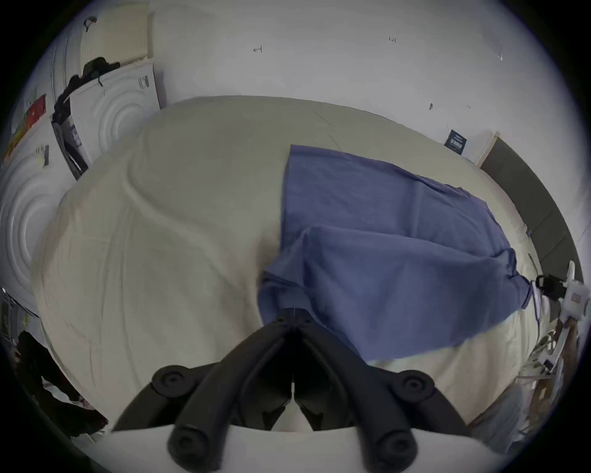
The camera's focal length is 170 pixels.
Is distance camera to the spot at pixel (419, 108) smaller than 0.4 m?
no
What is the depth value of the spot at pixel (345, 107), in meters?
0.69
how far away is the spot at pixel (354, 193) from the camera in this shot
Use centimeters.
25
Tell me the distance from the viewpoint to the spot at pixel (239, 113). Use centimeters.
45
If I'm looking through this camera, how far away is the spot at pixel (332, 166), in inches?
11
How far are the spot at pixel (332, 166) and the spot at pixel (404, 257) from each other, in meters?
0.19
